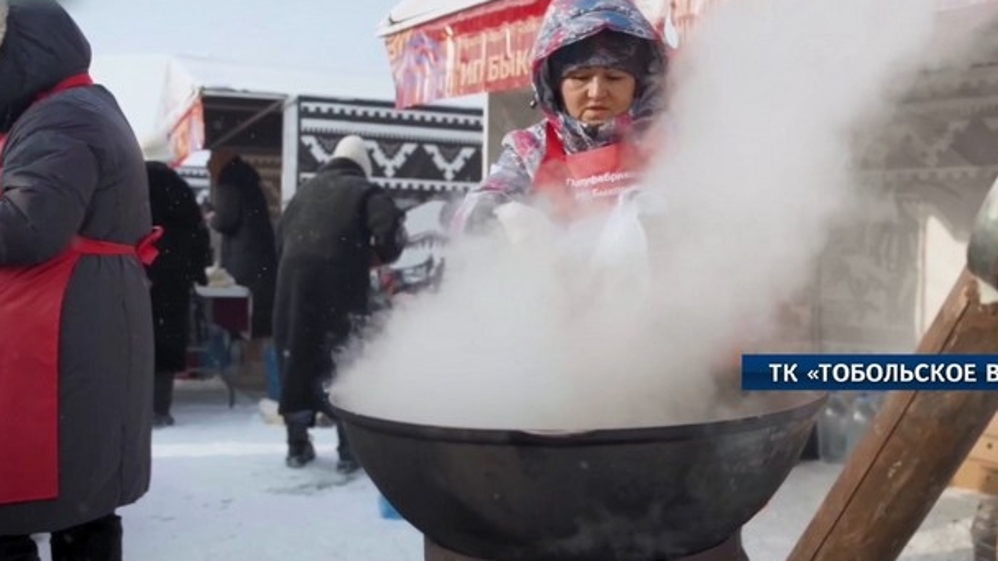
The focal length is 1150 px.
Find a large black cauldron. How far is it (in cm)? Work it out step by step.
Position in the image: (586, 484)
Edges: (382, 491), (786, 474)
Span in the image = √((786 - 382)² + (491 - 474)²) = 404 px
Real span ≈ 79.6 cm
Distance from the camera = focal length × real span / span in the image = 1150 × 79.6 / 404 = 226.6 cm
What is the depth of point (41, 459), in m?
2.784
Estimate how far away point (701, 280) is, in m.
2.780
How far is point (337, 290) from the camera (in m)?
5.609
